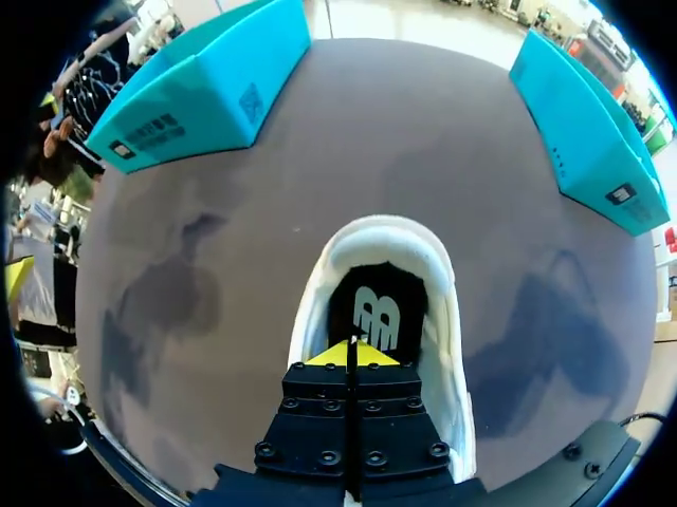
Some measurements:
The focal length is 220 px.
<question>Give me the depth of point (541, 224). I need it in centimetres. No need to be exact. Digits only.</question>
<answer>19</answer>
<question>Check whether the distance from the camera to point (461, 244) is below 10 cm.</question>
<answer>no</answer>
<question>point (245, 424) or point (278, 126) nearer to camera</question>
<answer>point (245, 424)</answer>
<question>I want to know how far point (254, 360) is from the camera. I need it in centimetres. No need to be exact. Digits only.</question>
<answer>18</answer>
<question>Now determine: point (267, 114) or point (495, 281), which is farther from the camera?</question>
<answer>point (267, 114)</answer>
